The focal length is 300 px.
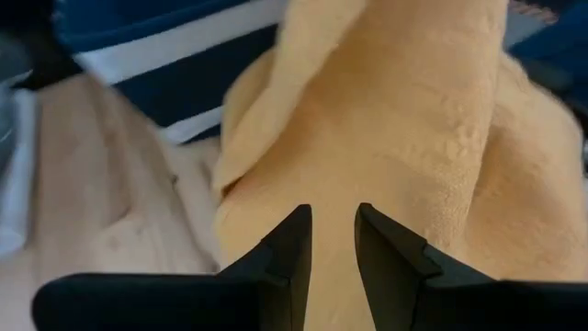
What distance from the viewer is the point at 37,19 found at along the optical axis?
384 millimetres

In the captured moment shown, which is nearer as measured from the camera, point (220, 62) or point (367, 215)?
point (367, 215)

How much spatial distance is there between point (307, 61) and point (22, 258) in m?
0.304

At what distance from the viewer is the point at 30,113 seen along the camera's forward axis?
382 millimetres

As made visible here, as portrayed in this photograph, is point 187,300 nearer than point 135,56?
Yes

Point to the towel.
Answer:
(395, 138)

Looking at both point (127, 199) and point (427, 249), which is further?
point (127, 199)

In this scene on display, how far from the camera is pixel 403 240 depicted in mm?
75

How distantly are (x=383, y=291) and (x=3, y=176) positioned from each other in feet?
1.269

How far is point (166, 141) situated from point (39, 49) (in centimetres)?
25.4

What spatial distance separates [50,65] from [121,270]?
359 mm

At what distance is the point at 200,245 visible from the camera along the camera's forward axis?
0.249 meters

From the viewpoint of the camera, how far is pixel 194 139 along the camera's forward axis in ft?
1.017

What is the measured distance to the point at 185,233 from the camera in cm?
25.8

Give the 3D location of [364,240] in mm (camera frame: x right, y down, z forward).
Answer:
(20, 21, 88)

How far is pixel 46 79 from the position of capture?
0.427 m

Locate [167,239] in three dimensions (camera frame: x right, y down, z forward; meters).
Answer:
(-0.112, 0.061, 0.257)

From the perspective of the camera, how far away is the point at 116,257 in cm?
25.2
